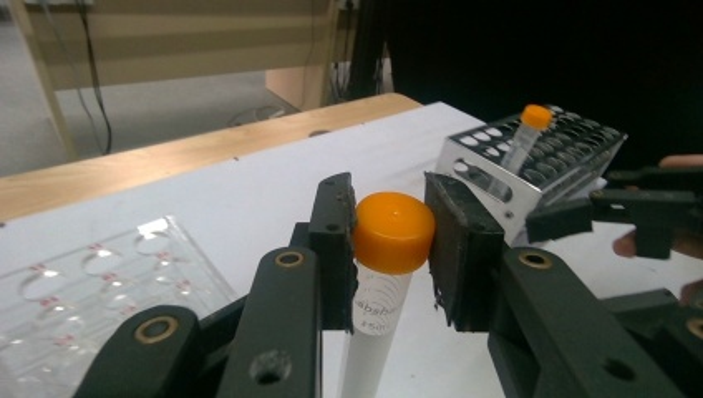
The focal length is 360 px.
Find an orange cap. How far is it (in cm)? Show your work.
Position in the image: (393, 231)
Edge pixels: (388, 272), (399, 193)
Apparent size = √((399 − 388)² + (272 − 193)²) = 80 px
Real size ≈ 2.1 cm
Distance = focal length × real size ÷ apparent size = 360 × 2.1 ÷ 80 = 9.4 cm
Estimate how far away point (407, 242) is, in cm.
8.6
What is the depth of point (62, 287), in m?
0.165
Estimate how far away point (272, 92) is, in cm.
228.8
